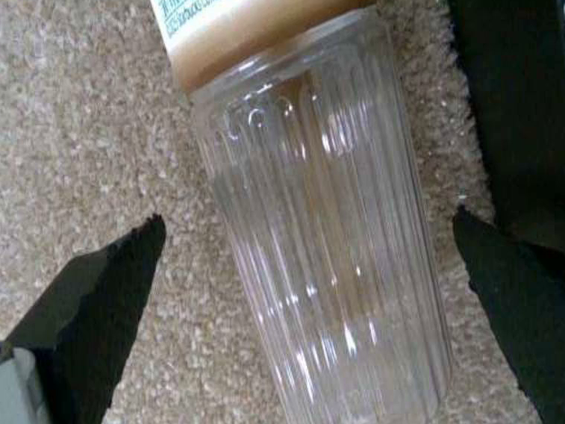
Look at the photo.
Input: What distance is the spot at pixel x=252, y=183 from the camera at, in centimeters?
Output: 8.8 centimeters from the camera.
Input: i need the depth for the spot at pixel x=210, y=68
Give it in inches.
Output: That's 3.0 inches.
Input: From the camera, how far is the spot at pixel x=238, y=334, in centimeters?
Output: The camera is 14.9 centimeters from the spot at pixel x=238, y=334.
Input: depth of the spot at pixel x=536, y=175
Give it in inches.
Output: The spot at pixel x=536, y=175 sits about 3.6 inches away.
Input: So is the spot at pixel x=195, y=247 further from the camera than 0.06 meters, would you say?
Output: yes
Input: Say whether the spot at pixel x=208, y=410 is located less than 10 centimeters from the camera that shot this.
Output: no
